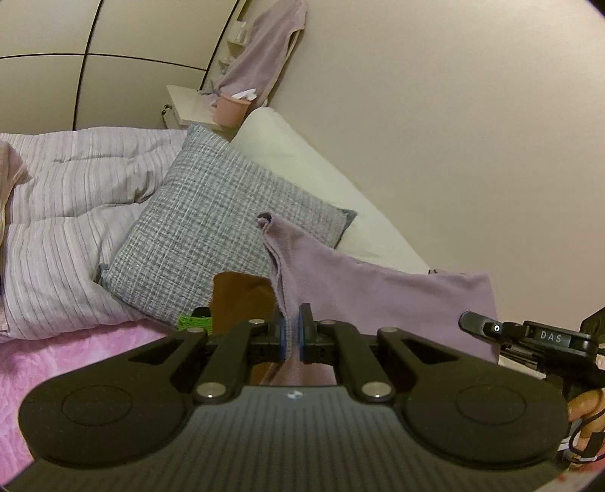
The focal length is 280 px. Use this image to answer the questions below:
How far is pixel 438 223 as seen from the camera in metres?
0.63

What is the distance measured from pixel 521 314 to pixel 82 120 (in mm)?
2066

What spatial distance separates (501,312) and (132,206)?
2.872 ft

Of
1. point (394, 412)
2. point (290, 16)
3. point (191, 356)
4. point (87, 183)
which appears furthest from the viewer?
point (290, 16)

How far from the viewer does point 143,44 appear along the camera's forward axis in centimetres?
109.6

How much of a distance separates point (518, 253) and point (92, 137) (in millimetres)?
1151

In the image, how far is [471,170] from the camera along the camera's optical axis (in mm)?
555

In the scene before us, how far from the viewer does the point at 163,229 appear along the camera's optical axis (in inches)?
16.34

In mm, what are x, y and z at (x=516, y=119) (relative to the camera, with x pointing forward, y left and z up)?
(447, -509, 287)

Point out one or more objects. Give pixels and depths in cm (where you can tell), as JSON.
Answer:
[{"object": "bunched striped duvet", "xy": [68, 212], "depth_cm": 45.2}, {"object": "brown cushion", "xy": [242, 299]}, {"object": "grey checked cushion", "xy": [212, 231], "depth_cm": 44.1}, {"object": "lilac garment", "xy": [378, 299]}, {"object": "bare wall", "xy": [453, 133], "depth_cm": 57.9}, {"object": "pink bedspread", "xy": [76, 360], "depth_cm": 34.4}]

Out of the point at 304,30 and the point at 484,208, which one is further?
the point at 304,30

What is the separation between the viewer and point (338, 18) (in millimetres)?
804

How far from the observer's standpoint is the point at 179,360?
0.07m

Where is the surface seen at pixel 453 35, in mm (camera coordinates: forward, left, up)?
(518, -434, 574)

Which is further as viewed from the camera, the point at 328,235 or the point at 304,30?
the point at 304,30

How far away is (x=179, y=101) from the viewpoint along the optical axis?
1.08 metres

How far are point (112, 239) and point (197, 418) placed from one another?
0.52 m

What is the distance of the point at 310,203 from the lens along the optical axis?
1.811 ft
